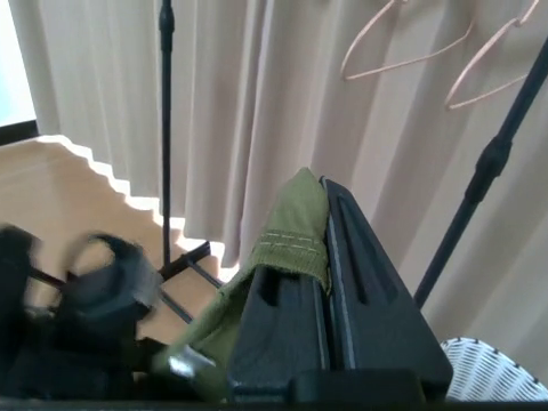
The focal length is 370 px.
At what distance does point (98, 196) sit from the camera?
149.0 cm

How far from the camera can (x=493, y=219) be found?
714 millimetres

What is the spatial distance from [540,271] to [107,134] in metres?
1.264

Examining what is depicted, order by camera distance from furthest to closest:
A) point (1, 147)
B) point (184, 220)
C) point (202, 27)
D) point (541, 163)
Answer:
point (1, 147), point (184, 220), point (202, 27), point (541, 163)

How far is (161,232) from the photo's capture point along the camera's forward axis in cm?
135.0

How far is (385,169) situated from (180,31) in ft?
1.957

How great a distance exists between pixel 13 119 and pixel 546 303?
216.7 cm

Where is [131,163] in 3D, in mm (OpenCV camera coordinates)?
(-495, -145, 1320)

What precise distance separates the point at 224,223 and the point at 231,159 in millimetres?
236

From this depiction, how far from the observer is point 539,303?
0.741 m

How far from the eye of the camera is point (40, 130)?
153.3cm

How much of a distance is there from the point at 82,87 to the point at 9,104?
0.761 m

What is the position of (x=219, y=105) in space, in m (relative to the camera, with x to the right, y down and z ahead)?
(-0.136, -0.252, 0.949)

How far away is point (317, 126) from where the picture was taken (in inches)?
31.99

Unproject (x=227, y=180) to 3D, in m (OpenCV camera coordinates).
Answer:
(-0.132, -0.070, 1.087)

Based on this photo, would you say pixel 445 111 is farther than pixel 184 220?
No

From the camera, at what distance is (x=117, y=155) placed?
1313 mm

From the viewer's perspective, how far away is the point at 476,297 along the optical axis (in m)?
0.812

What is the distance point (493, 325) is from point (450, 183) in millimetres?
358

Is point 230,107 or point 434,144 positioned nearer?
point 434,144

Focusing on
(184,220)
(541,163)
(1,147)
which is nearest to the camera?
(541,163)

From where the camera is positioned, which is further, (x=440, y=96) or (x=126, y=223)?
(x=126, y=223)

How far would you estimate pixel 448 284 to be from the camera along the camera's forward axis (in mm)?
845
